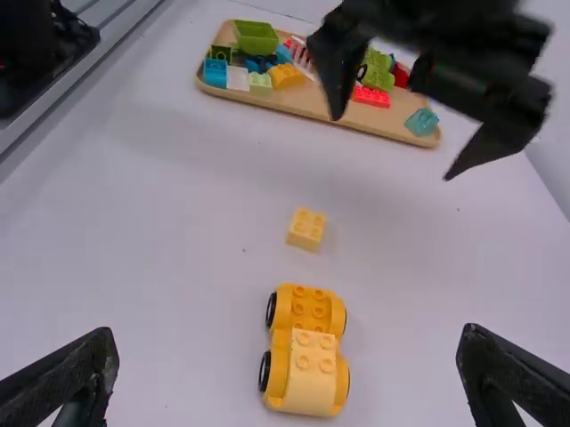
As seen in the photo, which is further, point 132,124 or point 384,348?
point 132,124

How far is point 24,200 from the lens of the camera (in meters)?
0.30

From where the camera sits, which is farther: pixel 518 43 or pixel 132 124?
pixel 132 124

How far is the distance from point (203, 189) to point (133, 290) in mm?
128

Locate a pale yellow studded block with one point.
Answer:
(312, 378)

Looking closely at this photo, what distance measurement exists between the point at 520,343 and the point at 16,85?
53.8 centimetres

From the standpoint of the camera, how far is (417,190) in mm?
447

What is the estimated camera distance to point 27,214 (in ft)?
0.97

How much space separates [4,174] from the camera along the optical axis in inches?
12.41

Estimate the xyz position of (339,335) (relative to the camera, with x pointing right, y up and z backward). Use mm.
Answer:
(41, -90, -265)

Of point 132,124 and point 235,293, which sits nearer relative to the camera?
point 235,293

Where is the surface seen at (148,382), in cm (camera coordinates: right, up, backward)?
(-9.4, -11.2, -23.5)

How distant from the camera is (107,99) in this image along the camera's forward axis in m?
0.42

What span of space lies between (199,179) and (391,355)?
0.825 feet

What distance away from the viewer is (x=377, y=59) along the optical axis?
1.943 ft

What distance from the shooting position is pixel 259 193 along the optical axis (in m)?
0.38

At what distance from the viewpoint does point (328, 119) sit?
498mm

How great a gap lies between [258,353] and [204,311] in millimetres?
54
